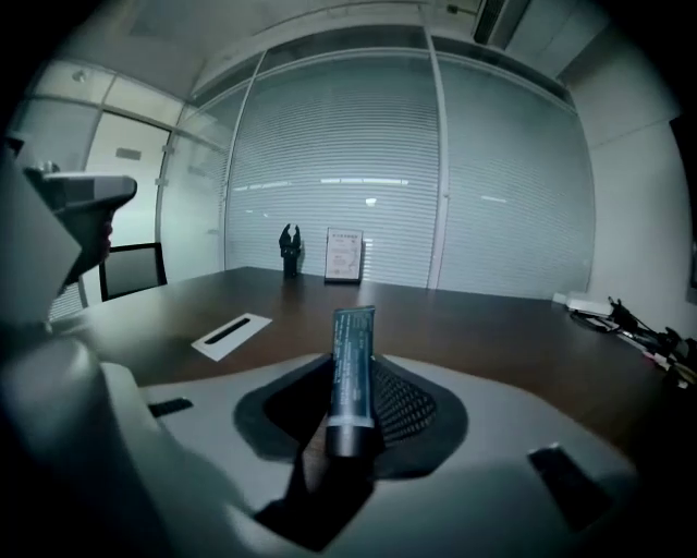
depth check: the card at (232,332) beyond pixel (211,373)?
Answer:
Yes
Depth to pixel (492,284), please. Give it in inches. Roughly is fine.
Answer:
It's roughly 27 inches from the lens.
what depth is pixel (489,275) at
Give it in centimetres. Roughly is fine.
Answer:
I'd say 68 centimetres.
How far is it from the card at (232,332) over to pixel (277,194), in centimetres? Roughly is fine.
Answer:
It's about 79 centimetres.
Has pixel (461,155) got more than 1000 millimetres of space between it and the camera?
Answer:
No
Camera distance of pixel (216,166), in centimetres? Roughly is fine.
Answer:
Somewhere near 87 centimetres.
